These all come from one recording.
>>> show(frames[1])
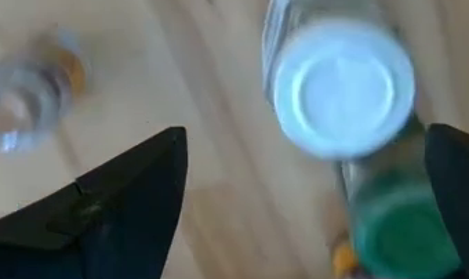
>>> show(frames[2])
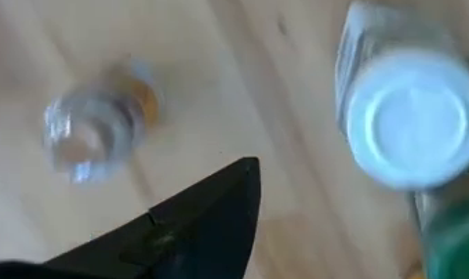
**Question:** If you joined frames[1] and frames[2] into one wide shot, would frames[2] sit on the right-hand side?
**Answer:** no

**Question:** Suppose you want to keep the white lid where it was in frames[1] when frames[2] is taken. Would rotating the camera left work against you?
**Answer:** yes

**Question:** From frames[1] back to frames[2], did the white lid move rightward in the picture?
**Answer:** yes

